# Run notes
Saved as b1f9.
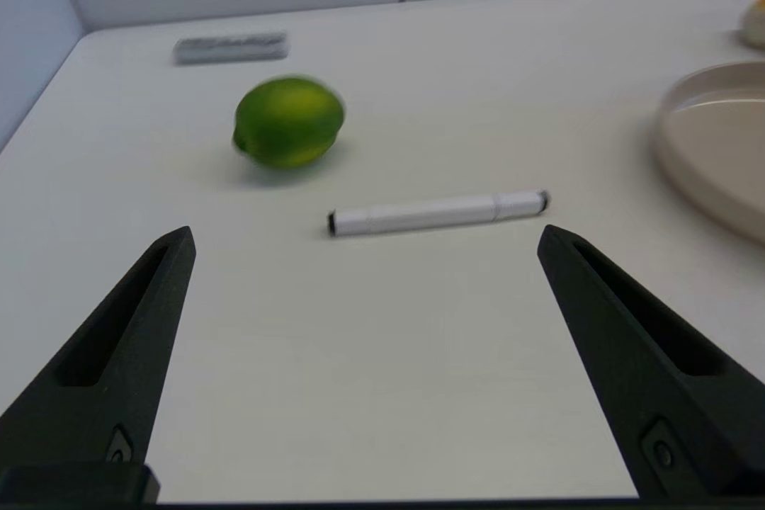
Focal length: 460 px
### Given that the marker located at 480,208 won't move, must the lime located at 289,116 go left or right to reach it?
right

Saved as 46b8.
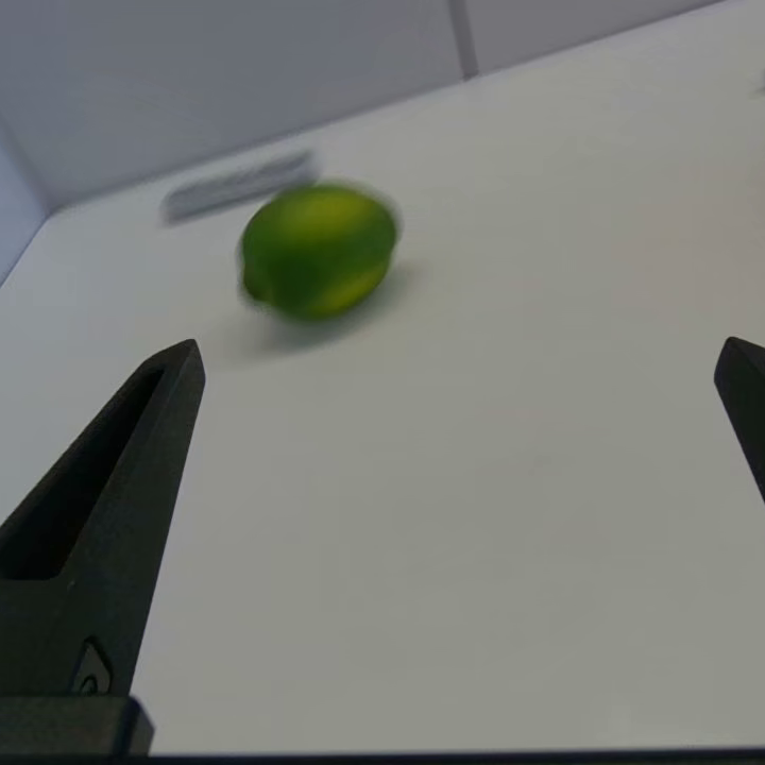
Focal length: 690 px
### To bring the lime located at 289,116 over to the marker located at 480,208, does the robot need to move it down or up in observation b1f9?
down

